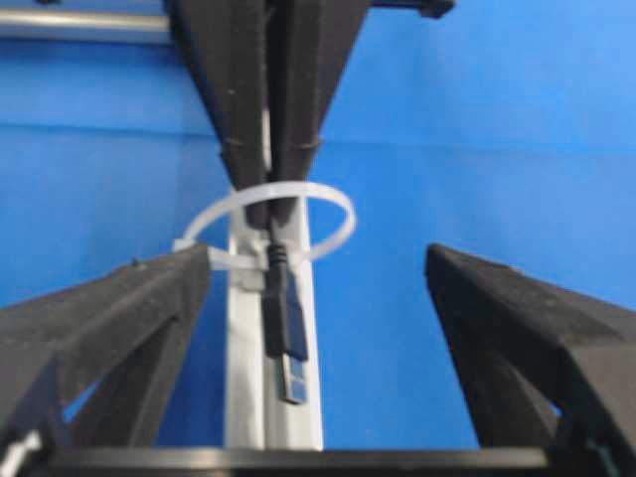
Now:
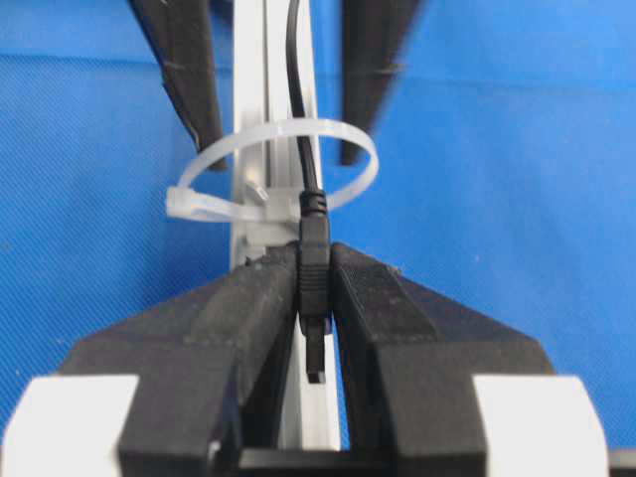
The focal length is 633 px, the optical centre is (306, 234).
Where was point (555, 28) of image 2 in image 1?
[516, 99]
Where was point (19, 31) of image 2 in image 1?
[45, 105]
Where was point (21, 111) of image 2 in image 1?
[47, 175]
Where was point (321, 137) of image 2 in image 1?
[308, 198]
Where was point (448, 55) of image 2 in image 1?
[421, 124]
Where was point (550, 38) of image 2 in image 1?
[512, 108]
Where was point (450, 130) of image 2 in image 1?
[422, 190]
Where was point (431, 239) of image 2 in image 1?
[405, 285]
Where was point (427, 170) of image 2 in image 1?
[402, 225]
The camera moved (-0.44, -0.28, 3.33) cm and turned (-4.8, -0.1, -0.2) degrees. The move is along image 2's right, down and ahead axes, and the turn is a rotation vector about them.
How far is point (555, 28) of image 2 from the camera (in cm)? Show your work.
Same point in image 1: (516, 99)
Lens distortion: small
With the camera's turn undone = (516, 99) rotated by (4.8, 0.1, 0.2) degrees = (522, 43)
Parallax in x = 522 - 555 = -33 px
Pixels from centre = 522 - 306 = 216 px
Depth = (focal length × move right - pixels from centre × move ahead) / parallax = (633 × (-0.44) - 216 × 3.33) / (-33) = (-278.52 - 719.28) / (-33) = -997.8 / (-33) = 30.2 cm
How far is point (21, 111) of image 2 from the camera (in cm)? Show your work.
Same point in image 1: (47, 175)
Lens distortion: small
With the camera's turn undone = (47, 175) rotated by (4.8, 0.1, 0.2) degrees = (46, 120)
Parallax in x = 46 - 21 = 25 px
Pixels from centre = 46 - 306 = -260 px
Depth = (focal length × move right - pixels from centre × move ahead) / parallax = (633 × (-0.44) - (-260) × 3.33) / 25 = (-278.52 - (-865.8)) / 25 = 587.28 / 25 = 23.5 cm
